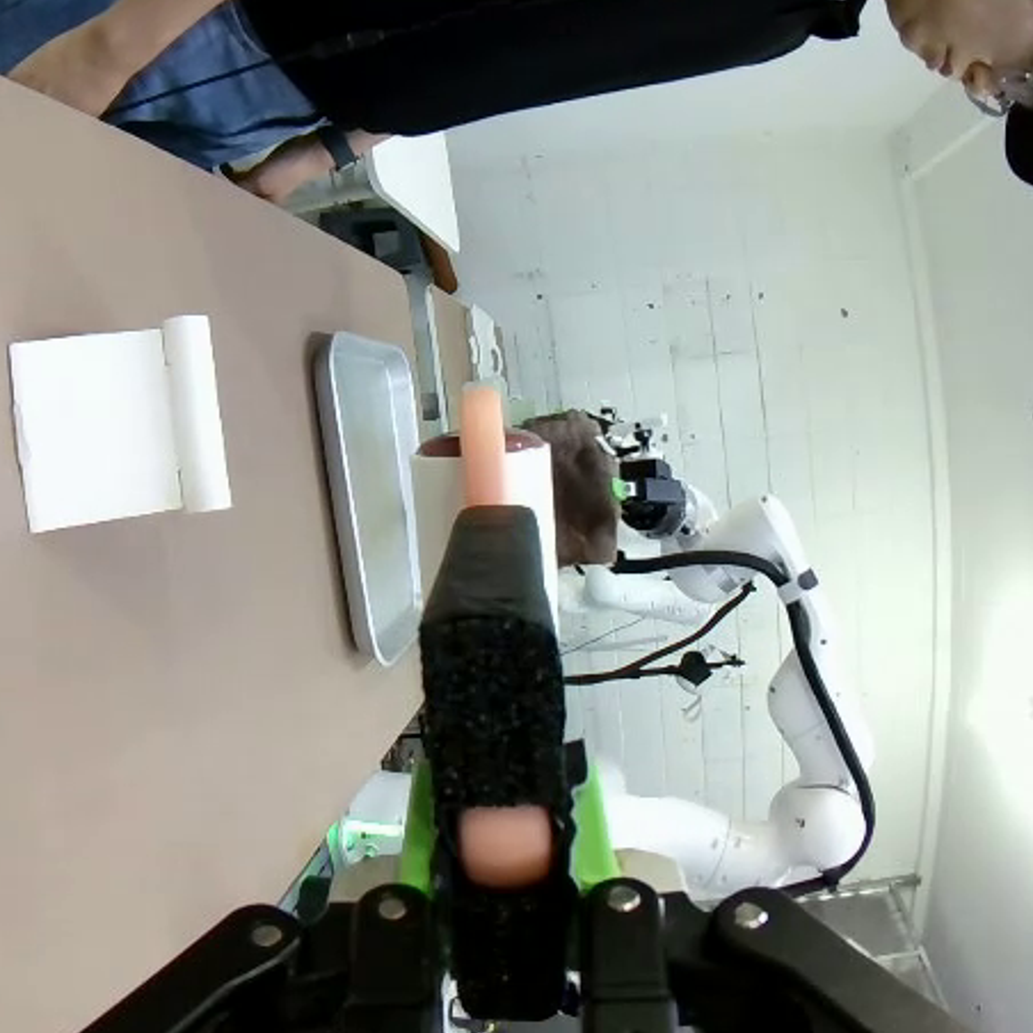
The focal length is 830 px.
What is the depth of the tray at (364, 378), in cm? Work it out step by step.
True size ≈ 36.3 cm
Edge pixels: (359, 336), (395, 659)
Size in the image = √((395 − 359)² + (659 − 336)²) = 325 px
Distance from the camera = focal length × true size ÷ size in the image = 830 × 36.3 ÷ 325 = 92.7 cm
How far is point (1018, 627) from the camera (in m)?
2.475
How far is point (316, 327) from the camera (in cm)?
83.4
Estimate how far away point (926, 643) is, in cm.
326.1
